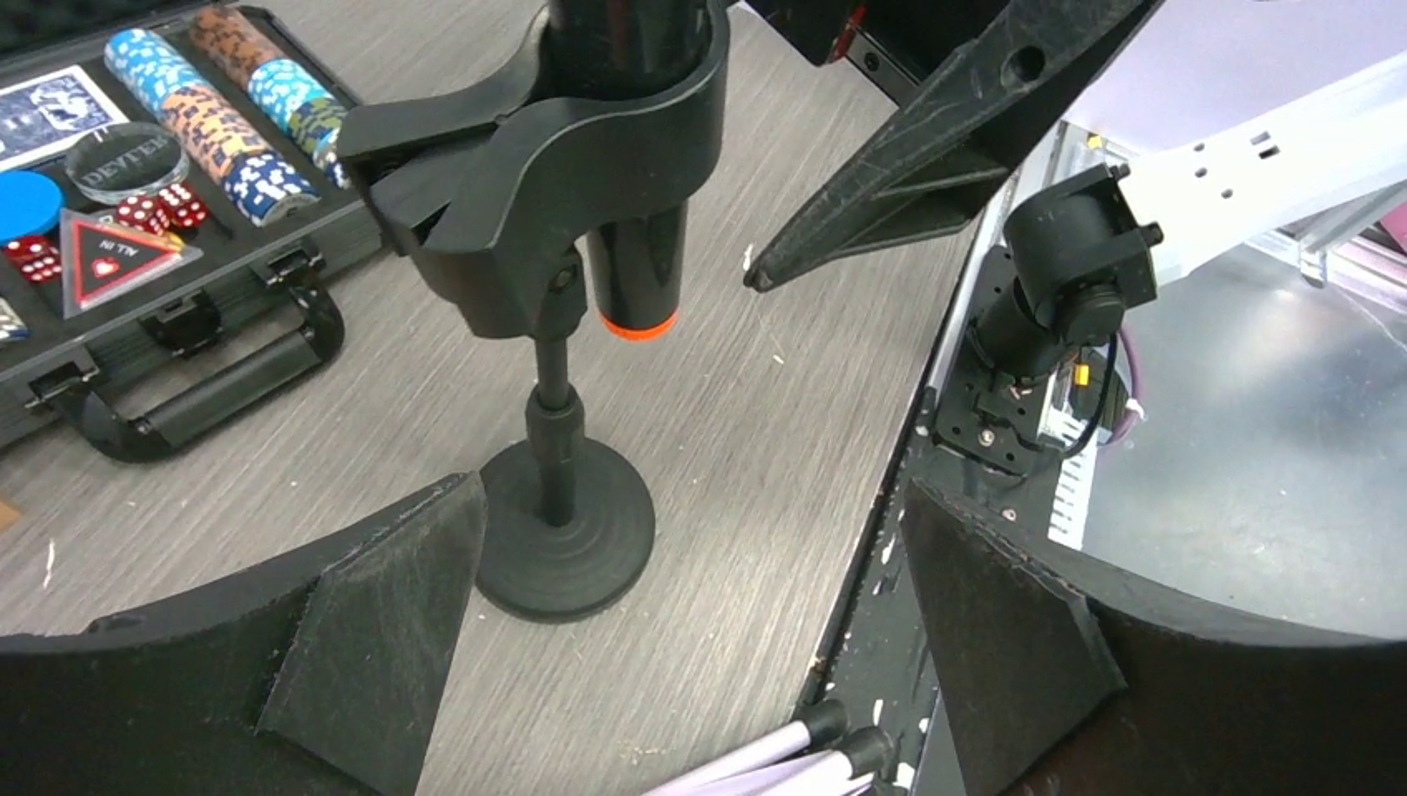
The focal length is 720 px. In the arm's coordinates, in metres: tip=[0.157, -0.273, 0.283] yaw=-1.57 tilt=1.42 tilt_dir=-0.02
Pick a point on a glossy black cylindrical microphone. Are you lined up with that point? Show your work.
Glossy black cylindrical microphone: pixel (628, 45)
Going straight down, the gripper lands at: (614, 698)
Offset right in the picture ≈ -0.021 m
Offset up in the picture ≈ 0.082 m
Picture right, in the arm's axes = (cos(yaw), sin(yaw)) = (cos(-1.57), sin(-1.57)) = (0.001, -1.000)
Picture up, in the arm's axes = (-sin(yaw), cos(yaw)) = (1.000, 0.001)
Move = offset right * picture right + offset up * picture up = -0.021 * (0.001, -1.000) + 0.082 * (1.000, 0.001) = (0.082, 0.021) m
New position = tip + move = (0.157, -0.273) + (0.082, 0.021) = (0.239, -0.252) m
Distance to move = sqrt(0.082^2 + 0.021^2) = 0.085 m
Lined up (within 0.02 m)? 0.085 >= 0.02, so no
